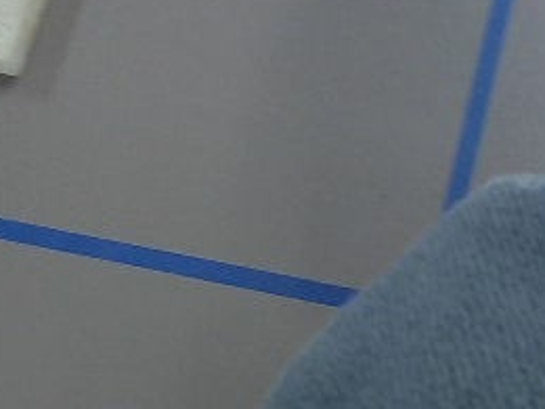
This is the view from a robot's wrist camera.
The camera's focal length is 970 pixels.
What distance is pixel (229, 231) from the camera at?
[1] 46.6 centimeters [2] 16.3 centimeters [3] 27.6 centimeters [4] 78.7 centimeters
1
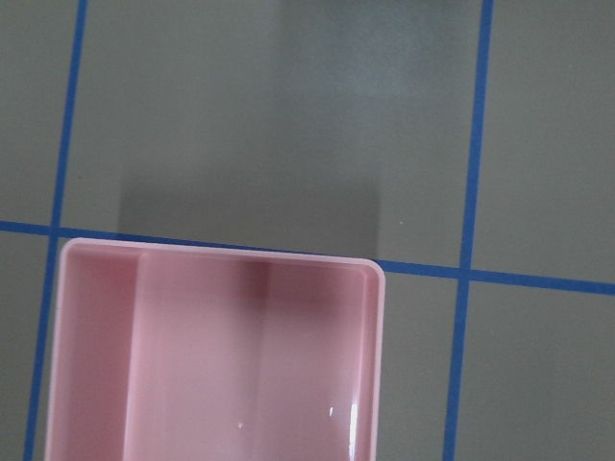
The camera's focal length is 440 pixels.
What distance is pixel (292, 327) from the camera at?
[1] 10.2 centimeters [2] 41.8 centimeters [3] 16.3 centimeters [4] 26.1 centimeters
2
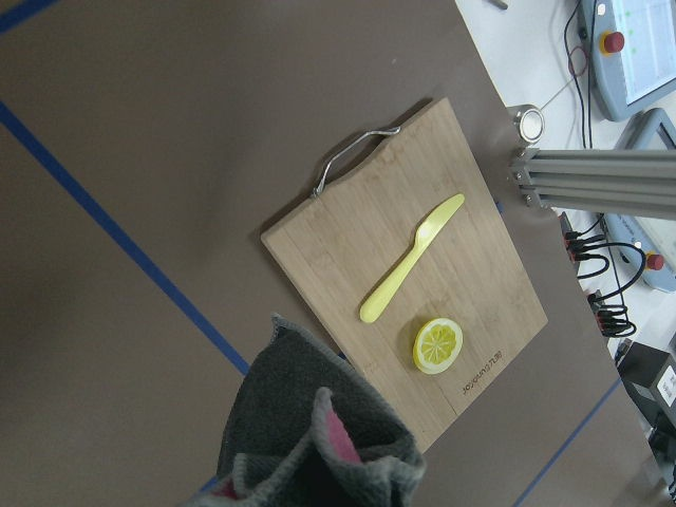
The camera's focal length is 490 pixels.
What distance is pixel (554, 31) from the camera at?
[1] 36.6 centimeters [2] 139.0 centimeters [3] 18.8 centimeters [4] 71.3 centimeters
4
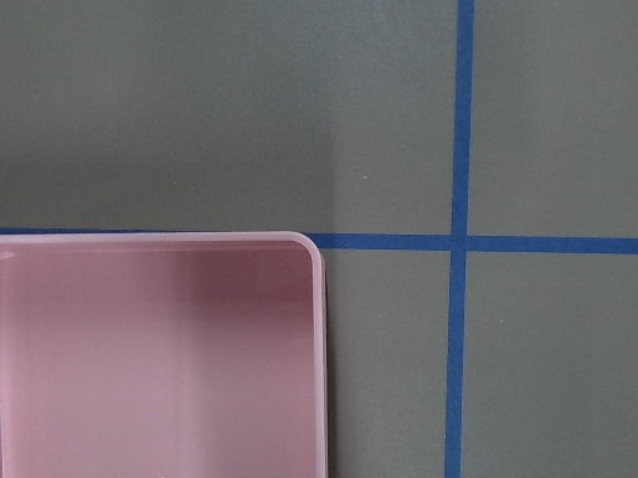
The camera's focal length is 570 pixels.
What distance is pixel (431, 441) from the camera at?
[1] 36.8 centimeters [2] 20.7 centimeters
1
